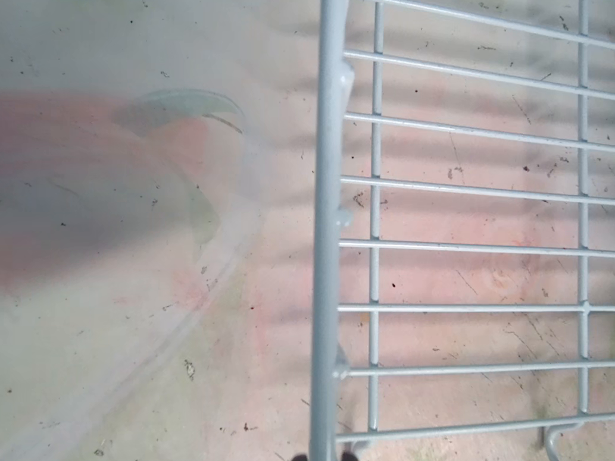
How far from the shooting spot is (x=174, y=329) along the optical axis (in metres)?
0.18

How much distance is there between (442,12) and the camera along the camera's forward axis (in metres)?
0.21

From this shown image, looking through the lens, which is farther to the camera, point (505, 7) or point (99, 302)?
point (505, 7)

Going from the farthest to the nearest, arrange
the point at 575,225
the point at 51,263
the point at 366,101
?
the point at 575,225
the point at 366,101
the point at 51,263

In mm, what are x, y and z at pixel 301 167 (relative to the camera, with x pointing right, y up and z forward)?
(-3, 27, 192)

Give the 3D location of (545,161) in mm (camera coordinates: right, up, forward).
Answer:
(133, 35, 218)

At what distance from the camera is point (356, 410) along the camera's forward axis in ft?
0.63

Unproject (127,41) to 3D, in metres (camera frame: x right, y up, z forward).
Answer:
(-0.079, 0.077, 0.180)

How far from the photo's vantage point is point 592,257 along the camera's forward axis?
0.722 feet

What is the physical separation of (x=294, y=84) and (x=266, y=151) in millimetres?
34

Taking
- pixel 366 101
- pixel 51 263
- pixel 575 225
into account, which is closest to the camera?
pixel 51 263

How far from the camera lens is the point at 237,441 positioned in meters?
0.18

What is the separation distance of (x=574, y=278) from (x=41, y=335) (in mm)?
265

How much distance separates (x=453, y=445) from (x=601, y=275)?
123 millimetres

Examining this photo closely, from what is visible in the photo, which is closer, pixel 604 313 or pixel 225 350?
pixel 225 350

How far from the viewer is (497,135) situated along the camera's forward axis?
209 mm

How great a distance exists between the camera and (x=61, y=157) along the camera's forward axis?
173 mm

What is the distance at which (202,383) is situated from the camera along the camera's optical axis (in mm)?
180

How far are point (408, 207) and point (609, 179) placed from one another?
12.7 cm

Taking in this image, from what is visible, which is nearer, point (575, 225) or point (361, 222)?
point (361, 222)

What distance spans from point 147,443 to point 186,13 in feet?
0.58

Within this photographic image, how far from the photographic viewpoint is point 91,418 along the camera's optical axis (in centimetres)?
17.0
